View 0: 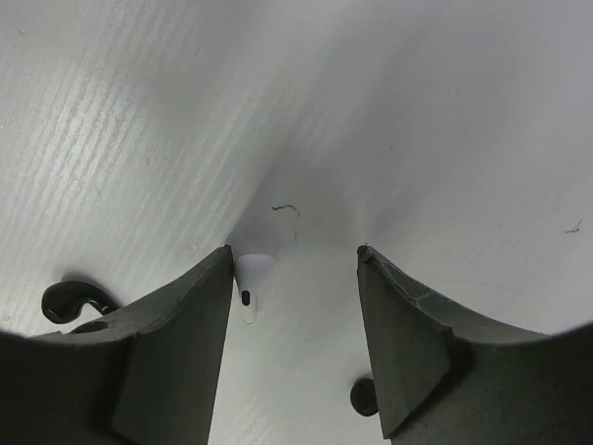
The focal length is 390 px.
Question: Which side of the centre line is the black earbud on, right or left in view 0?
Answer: Left.

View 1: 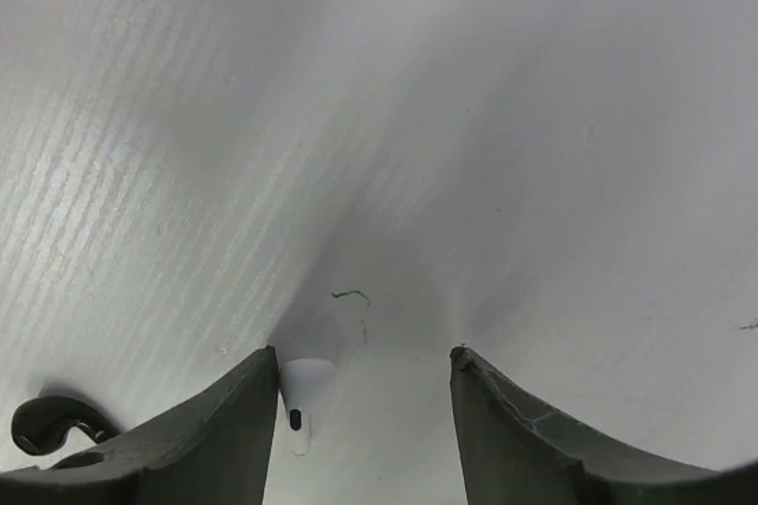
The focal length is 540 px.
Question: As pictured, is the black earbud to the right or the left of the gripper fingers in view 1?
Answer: Left.

